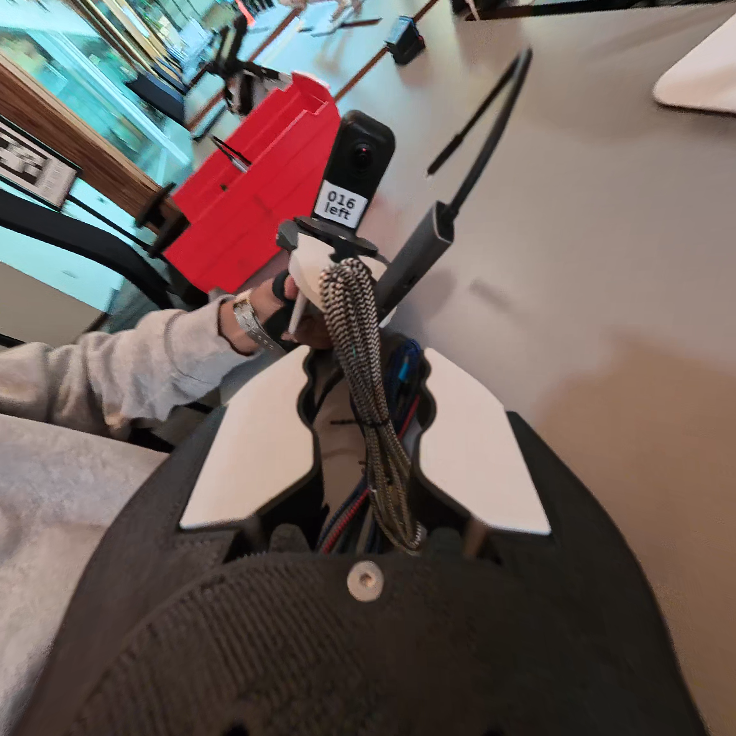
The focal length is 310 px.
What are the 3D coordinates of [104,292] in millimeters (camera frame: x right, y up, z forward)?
(-3138, 900, 3671)

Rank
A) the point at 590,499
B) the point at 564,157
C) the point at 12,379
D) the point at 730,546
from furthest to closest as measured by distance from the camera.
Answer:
the point at 12,379 → the point at 564,157 → the point at 730,546 → the point at 590,499

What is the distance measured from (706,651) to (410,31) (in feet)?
2.469

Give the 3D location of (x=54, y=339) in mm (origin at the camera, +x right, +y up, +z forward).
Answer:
(-3153, 283, 3106)

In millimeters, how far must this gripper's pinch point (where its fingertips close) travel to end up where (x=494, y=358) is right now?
117

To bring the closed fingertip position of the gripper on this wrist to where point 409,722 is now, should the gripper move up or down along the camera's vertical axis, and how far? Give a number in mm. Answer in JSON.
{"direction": "down", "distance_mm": 50}

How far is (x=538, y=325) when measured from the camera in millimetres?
214

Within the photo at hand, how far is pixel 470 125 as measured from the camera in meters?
0.332

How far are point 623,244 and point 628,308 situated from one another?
5.2 centimetres

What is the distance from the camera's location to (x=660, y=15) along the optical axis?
10.91 inches

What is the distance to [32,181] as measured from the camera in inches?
46.09

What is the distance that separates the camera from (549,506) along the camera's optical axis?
0.219 feet

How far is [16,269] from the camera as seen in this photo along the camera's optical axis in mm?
2920

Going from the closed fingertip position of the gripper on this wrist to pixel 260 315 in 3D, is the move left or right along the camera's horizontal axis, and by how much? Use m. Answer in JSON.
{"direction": "left", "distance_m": 0.103}

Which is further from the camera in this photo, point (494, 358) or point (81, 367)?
point (81, 367)

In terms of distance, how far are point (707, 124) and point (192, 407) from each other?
1.240 m

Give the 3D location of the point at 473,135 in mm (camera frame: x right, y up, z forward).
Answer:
(117, 257, 342)

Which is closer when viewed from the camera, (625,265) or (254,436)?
(254,436)

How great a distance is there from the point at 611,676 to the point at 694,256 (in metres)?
0.240

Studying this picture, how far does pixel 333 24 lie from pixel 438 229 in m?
1.219

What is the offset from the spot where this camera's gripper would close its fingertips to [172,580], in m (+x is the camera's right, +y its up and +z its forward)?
(-0.033, -0.044, -0.092)

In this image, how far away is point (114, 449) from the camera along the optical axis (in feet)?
0.980

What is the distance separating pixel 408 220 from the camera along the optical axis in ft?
1.106

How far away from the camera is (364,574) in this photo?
5.3cm

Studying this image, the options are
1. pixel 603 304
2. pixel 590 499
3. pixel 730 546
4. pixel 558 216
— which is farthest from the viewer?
pixel 558 216

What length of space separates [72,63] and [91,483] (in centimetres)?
707.5

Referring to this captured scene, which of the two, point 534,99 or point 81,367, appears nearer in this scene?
point 534,99
